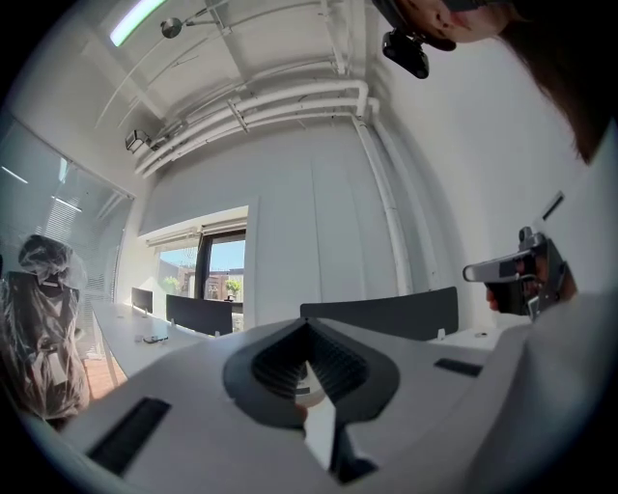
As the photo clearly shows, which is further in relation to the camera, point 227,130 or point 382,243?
point 227,130

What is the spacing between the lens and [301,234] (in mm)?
1055

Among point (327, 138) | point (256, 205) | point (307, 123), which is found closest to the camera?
point (256, 205)

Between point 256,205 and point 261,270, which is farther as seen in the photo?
point 256,205

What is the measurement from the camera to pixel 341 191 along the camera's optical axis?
1097 millimetres

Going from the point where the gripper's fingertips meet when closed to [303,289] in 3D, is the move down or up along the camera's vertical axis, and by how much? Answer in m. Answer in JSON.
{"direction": "down", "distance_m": 0.239}

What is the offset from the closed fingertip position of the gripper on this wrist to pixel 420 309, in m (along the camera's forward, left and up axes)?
(0.450, -0.528, -0.246)

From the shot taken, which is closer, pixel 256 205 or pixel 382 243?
pixel 382 243

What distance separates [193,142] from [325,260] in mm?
2122

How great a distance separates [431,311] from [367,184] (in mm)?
977

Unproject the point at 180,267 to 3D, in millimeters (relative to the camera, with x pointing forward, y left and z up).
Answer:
(1488, 1611, -270)

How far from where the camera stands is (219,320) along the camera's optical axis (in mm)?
772

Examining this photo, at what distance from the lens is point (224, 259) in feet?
4.769

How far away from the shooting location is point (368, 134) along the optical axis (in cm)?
113.9

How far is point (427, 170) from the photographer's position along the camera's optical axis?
3.117 feet

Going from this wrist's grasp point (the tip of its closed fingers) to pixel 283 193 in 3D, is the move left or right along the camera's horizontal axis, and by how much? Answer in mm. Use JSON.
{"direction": "left", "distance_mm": 212}

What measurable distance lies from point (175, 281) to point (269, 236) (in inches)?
60.65

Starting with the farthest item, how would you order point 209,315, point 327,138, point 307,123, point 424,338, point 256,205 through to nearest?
point 307,123 → point 327,138 → point 256,205 → point 209,315 → point 424,338

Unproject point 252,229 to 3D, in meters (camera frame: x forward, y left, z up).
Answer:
(1.109, 0.437, 0.138)

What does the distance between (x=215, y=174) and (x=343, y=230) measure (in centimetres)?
156.3

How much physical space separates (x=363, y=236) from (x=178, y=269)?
213.6cm

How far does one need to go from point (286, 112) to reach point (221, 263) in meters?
1.764

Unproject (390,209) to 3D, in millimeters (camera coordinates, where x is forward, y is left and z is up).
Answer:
(894, -561, 249)

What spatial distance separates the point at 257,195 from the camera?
119.7cm

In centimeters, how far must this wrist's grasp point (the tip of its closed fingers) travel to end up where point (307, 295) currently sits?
87.2

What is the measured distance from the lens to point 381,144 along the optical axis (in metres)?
1.179

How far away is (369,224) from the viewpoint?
3.261ft
